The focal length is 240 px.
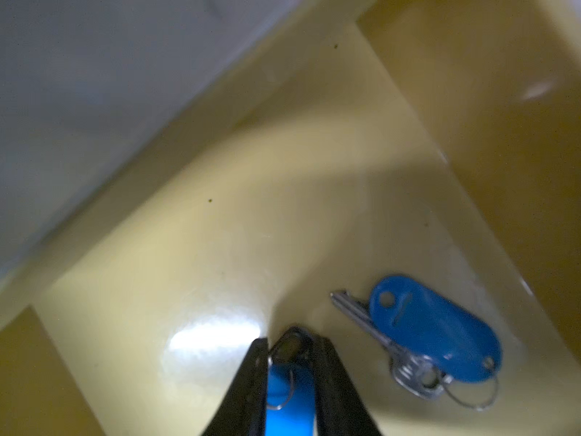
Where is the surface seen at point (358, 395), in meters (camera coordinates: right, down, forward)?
(0.018, 0.044, 0.066)

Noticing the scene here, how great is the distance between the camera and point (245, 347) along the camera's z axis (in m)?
0.108

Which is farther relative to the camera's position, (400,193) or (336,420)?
(400,193)

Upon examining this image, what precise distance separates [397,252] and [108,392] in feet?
0.490

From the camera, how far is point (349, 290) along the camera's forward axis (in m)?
0.102

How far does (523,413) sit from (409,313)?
0.055 meters

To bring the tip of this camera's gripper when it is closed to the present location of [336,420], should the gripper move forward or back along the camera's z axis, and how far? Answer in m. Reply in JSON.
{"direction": "back", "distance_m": 0.037}

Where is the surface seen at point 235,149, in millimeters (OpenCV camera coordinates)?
(-23, -27, 102)

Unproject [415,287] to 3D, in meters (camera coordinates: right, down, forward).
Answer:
(0.047, 0.025, 0.094)

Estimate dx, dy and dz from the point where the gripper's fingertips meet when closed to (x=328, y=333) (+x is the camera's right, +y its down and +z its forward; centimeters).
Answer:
(1.8, -0.3, 0.8)

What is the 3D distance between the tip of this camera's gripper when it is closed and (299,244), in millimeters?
39

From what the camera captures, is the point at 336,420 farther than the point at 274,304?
No

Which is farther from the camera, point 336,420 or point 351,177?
point 351,177

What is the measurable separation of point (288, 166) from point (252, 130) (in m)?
0.021

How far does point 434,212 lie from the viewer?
0.318 ft

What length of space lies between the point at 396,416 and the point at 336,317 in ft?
0.143

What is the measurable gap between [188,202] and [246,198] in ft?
0.085

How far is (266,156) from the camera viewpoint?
0.333ft

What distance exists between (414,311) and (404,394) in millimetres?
34

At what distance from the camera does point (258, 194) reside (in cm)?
10.3

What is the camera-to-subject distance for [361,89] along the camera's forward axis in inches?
3.83

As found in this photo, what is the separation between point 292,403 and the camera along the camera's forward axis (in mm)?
89

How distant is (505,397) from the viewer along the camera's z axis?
0.315 ft

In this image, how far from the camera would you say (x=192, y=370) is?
112 mm

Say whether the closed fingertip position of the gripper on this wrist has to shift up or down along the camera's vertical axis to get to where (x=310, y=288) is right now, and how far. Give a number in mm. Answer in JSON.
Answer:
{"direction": "up", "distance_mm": 21}
